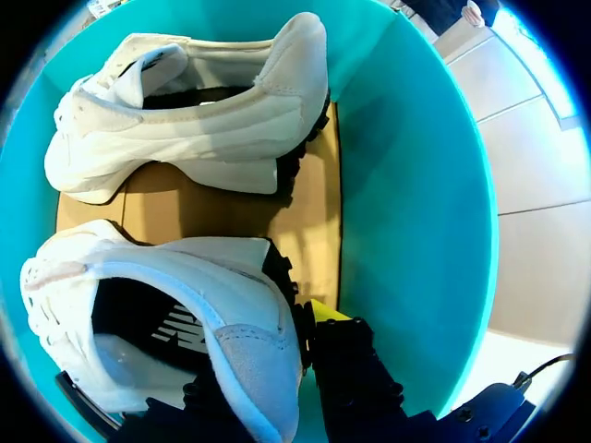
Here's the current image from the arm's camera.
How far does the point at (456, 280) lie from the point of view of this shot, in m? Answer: Depth: 0.060 m.
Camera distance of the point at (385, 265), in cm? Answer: 11.3 cm from the camera.
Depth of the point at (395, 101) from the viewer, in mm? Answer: Looks like 96 mm.
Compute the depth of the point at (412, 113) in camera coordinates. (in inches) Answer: 3.3 in.
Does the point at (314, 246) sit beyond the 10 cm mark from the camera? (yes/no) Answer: yes
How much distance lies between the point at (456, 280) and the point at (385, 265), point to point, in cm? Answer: ~5.4 cm
